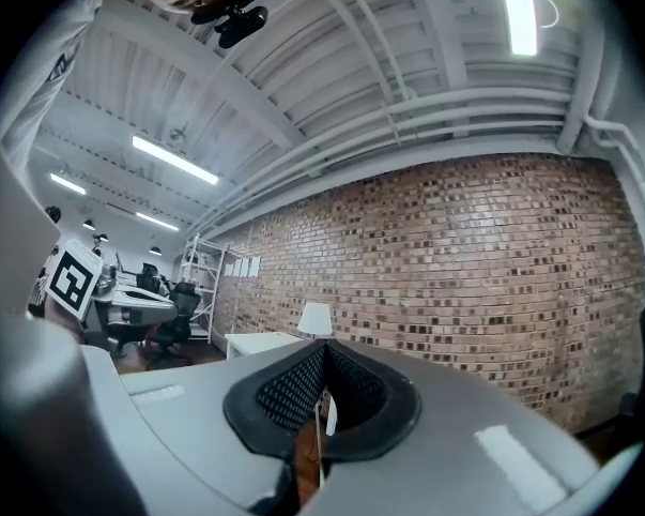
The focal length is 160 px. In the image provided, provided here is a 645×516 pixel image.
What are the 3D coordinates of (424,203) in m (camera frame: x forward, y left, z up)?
(1.134, -0.816, 0.439)

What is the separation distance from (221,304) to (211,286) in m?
0.733

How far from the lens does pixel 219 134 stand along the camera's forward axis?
1.627m

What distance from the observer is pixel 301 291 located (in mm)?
1596

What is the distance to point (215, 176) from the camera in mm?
1685

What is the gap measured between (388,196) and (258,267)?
182.8 centimetres

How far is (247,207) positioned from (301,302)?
2322mm

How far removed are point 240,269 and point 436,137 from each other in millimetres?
3128

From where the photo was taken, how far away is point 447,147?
1094 mm

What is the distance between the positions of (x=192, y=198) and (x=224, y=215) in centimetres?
123.9

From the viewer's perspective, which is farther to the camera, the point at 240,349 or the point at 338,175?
the point at 338,175

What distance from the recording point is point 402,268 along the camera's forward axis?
1114 mm

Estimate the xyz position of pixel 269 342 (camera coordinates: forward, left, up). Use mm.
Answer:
(1194, 439, -684)

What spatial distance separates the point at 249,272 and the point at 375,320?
1.861m

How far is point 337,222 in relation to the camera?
5.193 feet

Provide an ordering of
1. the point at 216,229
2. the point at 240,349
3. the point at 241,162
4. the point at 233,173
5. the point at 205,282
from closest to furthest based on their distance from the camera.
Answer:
the point at 240,349
the point at 241,162
the point at 233,173
the point at 205,282
the point at 216,229

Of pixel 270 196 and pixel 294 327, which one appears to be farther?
pixel 270 196

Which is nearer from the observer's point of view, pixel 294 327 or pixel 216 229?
pixel 294 327

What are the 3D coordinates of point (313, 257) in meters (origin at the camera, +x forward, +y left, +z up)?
(1.626, 0.087, 0.006)

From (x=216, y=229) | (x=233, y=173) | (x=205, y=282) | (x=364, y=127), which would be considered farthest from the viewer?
(x=216, y=229)

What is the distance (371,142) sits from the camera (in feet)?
4.655

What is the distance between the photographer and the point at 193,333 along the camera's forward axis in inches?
92.44

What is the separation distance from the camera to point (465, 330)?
0.759m
